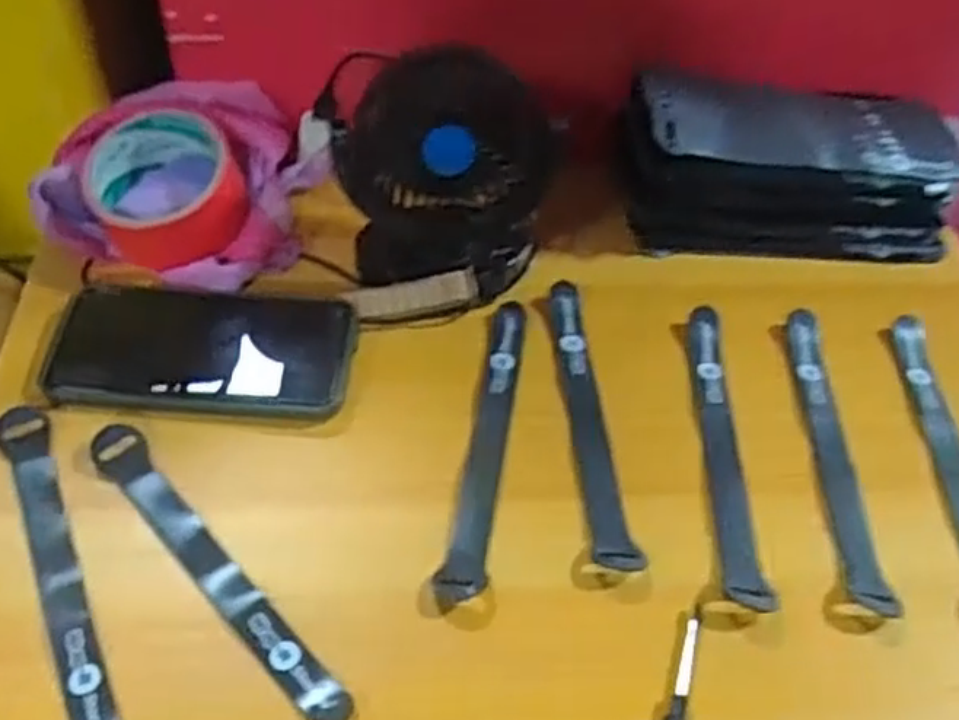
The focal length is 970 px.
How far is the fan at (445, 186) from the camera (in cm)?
55.8
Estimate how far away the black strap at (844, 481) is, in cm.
51.7
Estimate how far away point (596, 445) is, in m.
0.52
